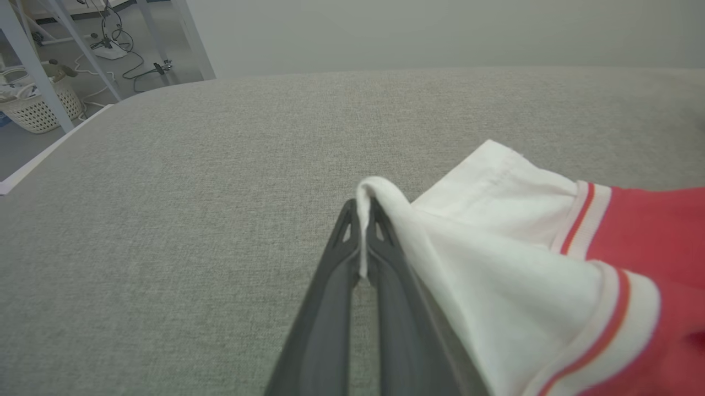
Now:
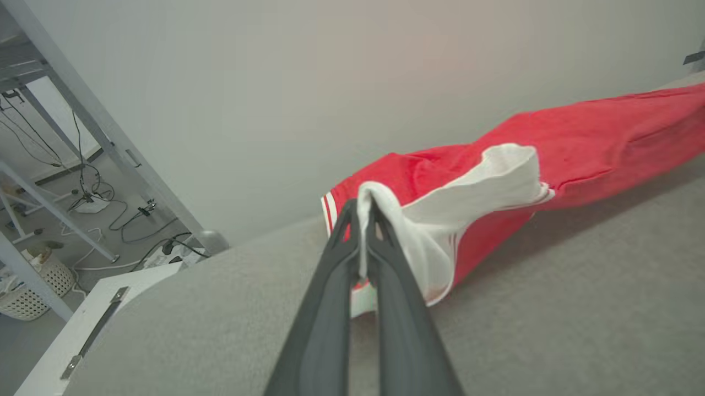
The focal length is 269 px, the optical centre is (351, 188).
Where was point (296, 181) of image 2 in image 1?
[315, 55]
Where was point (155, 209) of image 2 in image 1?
[170, 70]
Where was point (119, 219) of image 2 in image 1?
[133, 70]
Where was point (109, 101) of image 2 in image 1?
out of view
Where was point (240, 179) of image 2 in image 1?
[263, 33]
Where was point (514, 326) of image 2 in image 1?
[463, 149]
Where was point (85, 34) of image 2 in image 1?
out of view
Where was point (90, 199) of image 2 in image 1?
[109, 44]
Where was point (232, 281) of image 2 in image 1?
[235, 87]
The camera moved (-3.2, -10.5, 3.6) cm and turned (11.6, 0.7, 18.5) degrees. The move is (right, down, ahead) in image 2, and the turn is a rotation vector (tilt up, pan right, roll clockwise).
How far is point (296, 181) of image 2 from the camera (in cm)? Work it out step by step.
Match in image 1: (315, 55)
Lens distortion: small
Corrected for the turn = (315, 55) rotated by (-11.6, -0.7, -18.5) degrees = (285, 133)
Disparity in y = 133 - 181 = -48 px
Pixels from centre = 133 - 188 = -55 px
Depth = (focal length * move down - pixels from centre * move ahead) / disparity = (269 * (-10.5) - (-55) * 3.6) / (-48) = (-2824.5 - (-198)) / (-48) = -2626.5 / (-48) = 54.7 cm
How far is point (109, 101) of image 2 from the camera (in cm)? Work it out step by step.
Match in image 1: out of view, so can't triangulate
Depth by eye: about 40.5 cm
